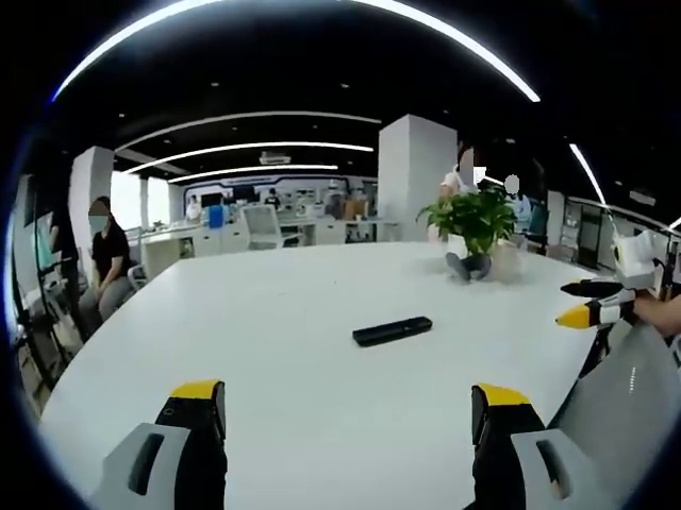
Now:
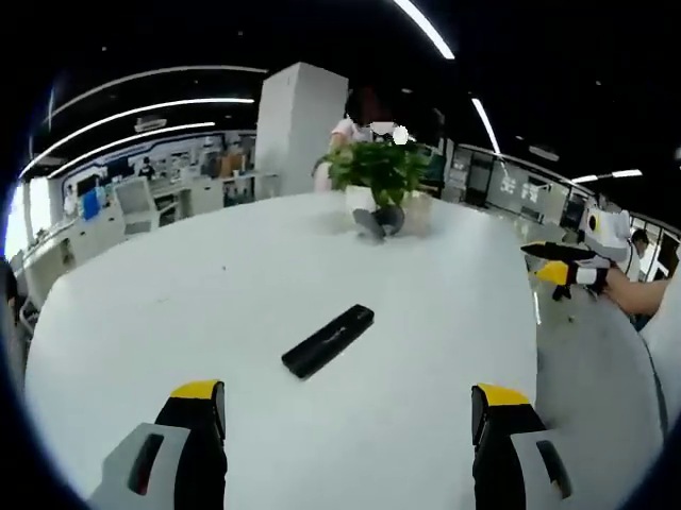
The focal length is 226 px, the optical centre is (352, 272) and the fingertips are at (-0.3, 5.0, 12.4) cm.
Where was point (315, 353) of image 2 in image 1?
[376, 336]
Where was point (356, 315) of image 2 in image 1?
[419, 323]
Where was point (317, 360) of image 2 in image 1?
[376, 340]
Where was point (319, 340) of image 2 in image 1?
[383, 329]
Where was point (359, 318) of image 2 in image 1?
[419, 325]
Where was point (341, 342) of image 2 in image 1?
[399, 335]
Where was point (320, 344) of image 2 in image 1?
[382, 332]
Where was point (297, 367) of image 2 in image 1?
[360, 340]
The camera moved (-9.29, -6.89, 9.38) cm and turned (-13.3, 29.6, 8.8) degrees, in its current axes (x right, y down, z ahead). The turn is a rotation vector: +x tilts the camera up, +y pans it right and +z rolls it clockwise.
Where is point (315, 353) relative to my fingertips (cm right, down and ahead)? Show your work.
Match in image 1: (376, 336)
Lens distortion: small
Corrected for the turn = (376, 336) rotated by (13.3, -29.6, -8.8) degrees = (261, 288)
Parallax in y = 288 - 353 = -65 px
Pixels from centre = 288 - 272 = 16 px
Depth = (focal length · move down - pixels from centre · move ahead) / parallax = (226 · (-6.89) - 16 · 9.38) / (-65) = (-1557.14 - 150.08) / (-65) = -1707.22 / (-65) = 26.3 cm
Right of the camera ≈ -4.5 cm
Down from the camera ≈ 9.9 cm
Offset = (right, down, depth) - fingertips = (-4.5, 9.9, 26.3) - (-0.3, 5.0, 12.4) = (-4.2, 4.9, 13.9) cm
If I closed now, would that point be between the fingertips? no
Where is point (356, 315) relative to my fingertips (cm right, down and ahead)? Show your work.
Match in image 1: (419, 323)
Lens distortion: too large to triangulate
Estimated depth ≈ 32.1 cm
Right of the camera = (x - centre x) · depth / focal length = (356 - 352) · 32.1 / 226 = 0.6 cm
Down from the camera = (y - centre y) · depth / focal length = (315 - 272) · 32.1 / 226 = 6.1 cm
Offset = (right, down, depth) - fingertips = (0.6, 6.1, 32.1) - (-0.3, 5.0, 12.4) = (0.9, 1.1, 19.7) cm
If I closed now, would that point be between the fingertips? no
